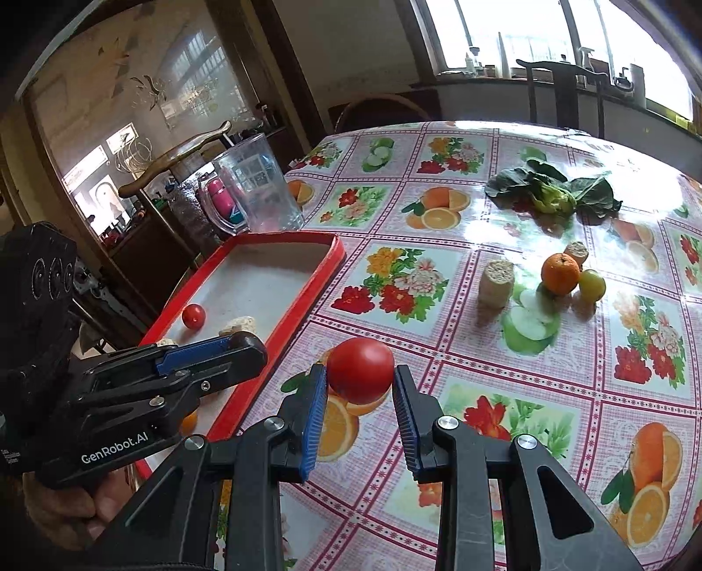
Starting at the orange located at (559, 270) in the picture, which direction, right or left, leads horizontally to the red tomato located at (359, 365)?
Left.
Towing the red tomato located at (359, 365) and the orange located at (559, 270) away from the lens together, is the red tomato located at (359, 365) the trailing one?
Yes.
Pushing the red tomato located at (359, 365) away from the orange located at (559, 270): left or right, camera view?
Left.
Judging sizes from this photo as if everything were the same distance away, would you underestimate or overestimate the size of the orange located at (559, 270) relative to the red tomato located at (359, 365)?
Underestimate.
